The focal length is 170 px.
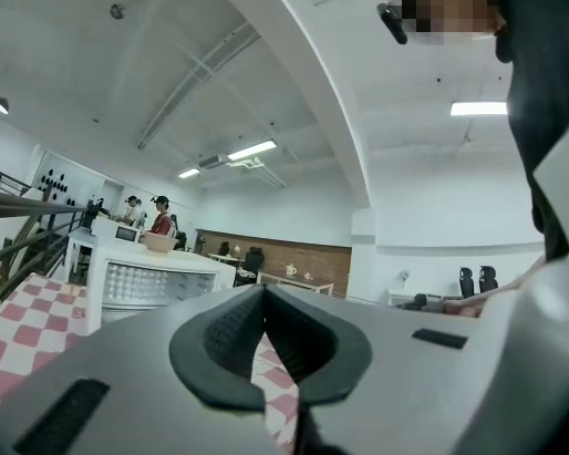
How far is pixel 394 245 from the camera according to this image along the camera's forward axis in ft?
9.01

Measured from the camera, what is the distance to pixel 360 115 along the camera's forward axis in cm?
230.8

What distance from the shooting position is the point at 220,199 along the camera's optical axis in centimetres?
543.1

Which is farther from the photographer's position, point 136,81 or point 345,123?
point 136,81

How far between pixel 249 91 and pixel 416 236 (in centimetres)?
373.1

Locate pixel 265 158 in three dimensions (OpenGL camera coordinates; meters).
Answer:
(-0.454, 1.678, -3.837)

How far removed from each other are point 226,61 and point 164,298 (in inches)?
108.18

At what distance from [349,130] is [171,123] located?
3.94 meters

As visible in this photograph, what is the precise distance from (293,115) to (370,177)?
75.34 inches

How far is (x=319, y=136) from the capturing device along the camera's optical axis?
3.00 meters

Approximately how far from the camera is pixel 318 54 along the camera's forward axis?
2.239ft

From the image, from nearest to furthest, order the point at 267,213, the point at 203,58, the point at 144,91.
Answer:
the point at 203,58
the point at 144,91
the point at 267,213

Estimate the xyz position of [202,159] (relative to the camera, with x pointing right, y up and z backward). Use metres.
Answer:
(-2.552, 2.085, -4.533)

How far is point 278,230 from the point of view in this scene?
408.2cm

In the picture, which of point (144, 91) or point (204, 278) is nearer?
point (204, 278)

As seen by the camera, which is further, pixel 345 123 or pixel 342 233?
pixel 342 233

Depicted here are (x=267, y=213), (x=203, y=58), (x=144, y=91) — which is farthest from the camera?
(x=267, y=213)

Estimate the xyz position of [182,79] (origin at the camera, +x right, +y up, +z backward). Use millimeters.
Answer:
(-1692, 2508, -1855)

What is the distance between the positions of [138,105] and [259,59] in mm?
3040

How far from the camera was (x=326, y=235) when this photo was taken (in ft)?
11.41

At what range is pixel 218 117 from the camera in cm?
278.7

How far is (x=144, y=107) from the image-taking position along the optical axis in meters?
2.38

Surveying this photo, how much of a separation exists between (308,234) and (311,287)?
56.50 inches
